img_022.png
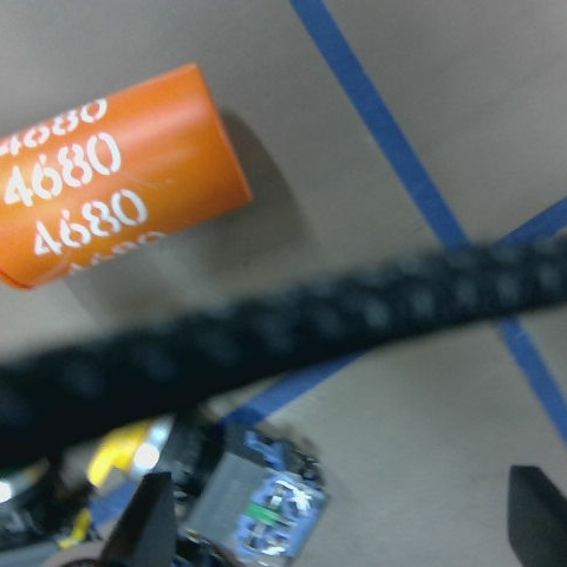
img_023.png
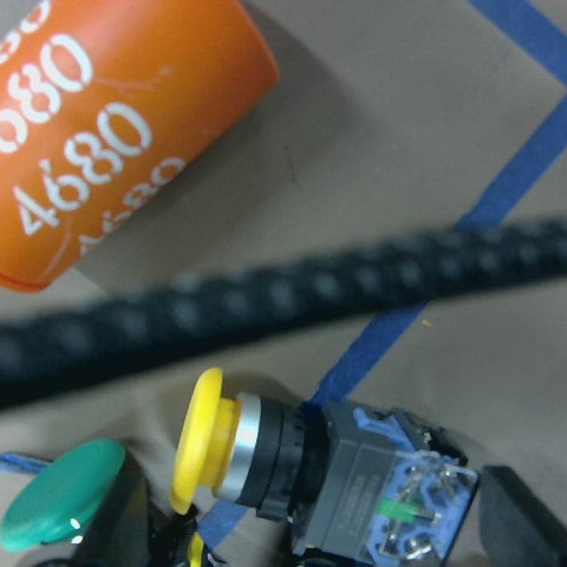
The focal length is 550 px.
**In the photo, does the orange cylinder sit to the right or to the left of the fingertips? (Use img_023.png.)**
Left.

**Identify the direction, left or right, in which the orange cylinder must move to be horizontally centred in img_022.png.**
Right.

